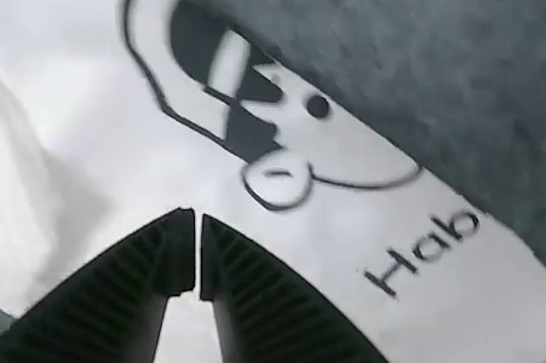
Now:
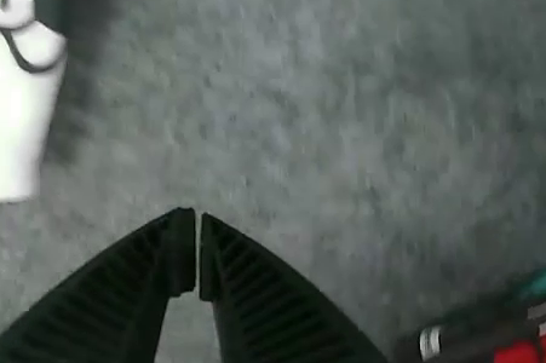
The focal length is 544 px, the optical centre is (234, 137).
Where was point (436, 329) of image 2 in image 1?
out of view
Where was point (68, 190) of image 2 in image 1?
hidden
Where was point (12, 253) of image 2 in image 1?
out of view
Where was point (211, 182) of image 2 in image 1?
hidden
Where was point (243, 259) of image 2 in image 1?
on the gripper
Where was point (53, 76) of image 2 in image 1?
hidden
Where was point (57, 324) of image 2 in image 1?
on the gripper
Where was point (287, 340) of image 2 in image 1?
on the gripper
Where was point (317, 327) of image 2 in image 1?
on the gripper
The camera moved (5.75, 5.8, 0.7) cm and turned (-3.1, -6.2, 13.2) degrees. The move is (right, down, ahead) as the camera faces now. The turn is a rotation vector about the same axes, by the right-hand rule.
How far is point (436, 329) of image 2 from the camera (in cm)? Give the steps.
Match in image 1: out of view, so can't triangulate
Estimated depth ≈ 25.9 cm
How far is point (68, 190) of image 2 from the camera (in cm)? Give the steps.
Match in image 1: hidden, so can't triangulate
Estimated depth ≈ 23.4 cm
